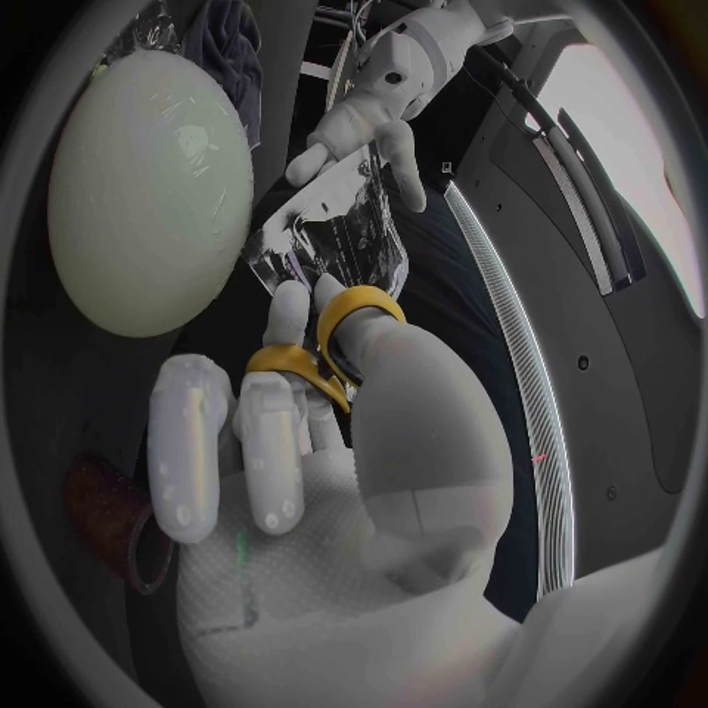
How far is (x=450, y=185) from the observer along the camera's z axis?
6.947ft

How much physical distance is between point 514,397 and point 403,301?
0.931m

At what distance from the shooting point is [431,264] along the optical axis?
125.7 cm

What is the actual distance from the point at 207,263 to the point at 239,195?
0.041 m

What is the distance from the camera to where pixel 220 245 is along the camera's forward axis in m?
0.102

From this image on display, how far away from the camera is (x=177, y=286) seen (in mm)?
89

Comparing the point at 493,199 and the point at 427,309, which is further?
the point at 493,199

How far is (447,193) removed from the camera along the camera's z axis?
2.172 meters

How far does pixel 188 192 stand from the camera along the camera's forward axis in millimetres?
66

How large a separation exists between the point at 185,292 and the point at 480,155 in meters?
2.855

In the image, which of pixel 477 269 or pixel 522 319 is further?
pixel 477 269

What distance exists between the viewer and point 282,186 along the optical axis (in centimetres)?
110.4

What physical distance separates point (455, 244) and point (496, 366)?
1.035 metres

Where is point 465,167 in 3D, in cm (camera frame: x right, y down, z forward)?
(146.5, -187.5, 182.8)

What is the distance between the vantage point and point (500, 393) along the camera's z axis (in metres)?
1.006

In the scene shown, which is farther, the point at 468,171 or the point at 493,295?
the point at 468,171

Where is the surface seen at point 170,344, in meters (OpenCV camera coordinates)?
(-0.276, -0.011, 0.236)
